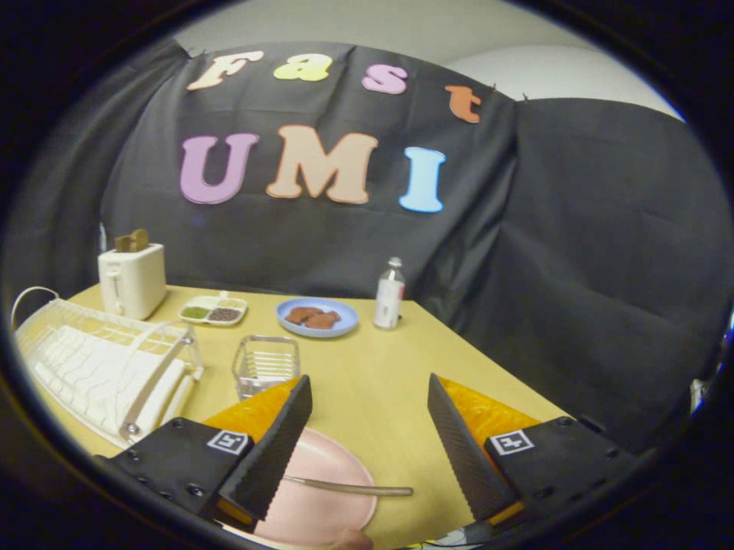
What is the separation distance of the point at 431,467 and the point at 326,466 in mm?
122

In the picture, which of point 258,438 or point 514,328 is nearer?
point 258,438

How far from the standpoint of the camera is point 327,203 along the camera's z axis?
855 mm

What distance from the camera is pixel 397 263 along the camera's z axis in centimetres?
64.0

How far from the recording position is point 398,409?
321 mm

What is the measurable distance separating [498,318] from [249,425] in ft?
3.821

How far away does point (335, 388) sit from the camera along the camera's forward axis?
1.205 ft

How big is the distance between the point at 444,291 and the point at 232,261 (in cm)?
87.3

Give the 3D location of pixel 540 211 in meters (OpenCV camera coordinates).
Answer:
(0.750, -0.327, 0.866)

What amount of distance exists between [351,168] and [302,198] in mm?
219

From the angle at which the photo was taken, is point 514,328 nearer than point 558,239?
No

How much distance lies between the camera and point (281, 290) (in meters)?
0.896

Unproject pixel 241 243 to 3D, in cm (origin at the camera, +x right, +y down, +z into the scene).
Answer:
(-44.5, -13.3, 80.7)

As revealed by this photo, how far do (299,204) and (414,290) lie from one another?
598 mm

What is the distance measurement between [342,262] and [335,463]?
2.581 feet

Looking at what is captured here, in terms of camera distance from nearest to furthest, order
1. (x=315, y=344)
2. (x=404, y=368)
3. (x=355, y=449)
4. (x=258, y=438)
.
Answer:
(x=258, y=438)
(x=355, y=449)
(x=404, y=368)
(x=315, y=344)

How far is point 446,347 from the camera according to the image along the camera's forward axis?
0.527 meters

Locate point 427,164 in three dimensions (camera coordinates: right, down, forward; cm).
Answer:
(24.1, -52.1, 90.9)

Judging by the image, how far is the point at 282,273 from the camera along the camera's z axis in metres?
0.880

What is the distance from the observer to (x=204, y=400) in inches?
10.22

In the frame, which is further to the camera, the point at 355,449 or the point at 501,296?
the point at 501,296

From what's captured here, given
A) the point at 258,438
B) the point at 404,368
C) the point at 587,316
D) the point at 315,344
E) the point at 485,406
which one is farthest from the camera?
the point at 587,316

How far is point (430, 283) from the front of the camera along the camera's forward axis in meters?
1.053
